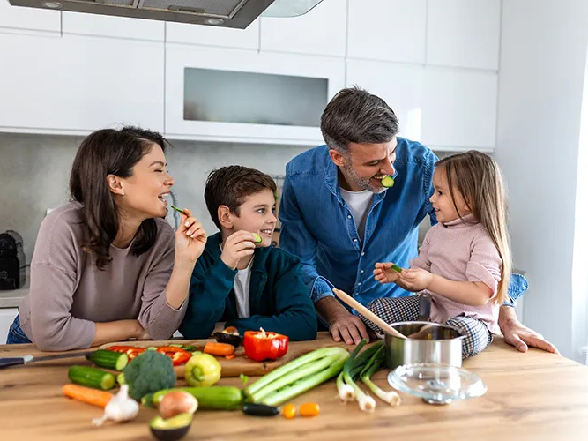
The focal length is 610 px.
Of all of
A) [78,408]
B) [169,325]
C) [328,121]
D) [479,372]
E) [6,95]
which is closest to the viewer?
[78,408]

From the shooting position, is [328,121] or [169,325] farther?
[328,121]

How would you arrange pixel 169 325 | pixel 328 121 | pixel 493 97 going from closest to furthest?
pixel 169 325
pixel 328 121
pixel 493 97

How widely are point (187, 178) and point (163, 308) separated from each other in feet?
6.79

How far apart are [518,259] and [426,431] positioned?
2.83m

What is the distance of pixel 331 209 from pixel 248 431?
1.24m

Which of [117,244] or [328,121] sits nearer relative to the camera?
[117,244]

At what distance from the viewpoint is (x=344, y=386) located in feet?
3.82

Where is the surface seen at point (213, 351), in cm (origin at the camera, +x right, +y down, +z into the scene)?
(-18, 30, 138)

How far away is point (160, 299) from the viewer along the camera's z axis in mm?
1613

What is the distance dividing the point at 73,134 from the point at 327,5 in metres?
1.52

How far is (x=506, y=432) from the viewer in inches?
40.9

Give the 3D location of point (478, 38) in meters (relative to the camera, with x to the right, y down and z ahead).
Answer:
(1.11, -1.10, 3.72)

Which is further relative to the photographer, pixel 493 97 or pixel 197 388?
pixel 493 97

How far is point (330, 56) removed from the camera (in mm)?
3400

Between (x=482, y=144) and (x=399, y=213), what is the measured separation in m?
1.86

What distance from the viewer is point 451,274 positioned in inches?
67.2

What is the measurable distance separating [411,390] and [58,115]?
244 centimetres

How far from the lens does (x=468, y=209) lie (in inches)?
69.3

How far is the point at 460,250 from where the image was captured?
66.7 inches

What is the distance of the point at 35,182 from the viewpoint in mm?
3379

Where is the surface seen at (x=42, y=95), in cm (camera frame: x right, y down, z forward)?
(-123, -61, 299)

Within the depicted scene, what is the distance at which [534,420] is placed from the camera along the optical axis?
1.10m
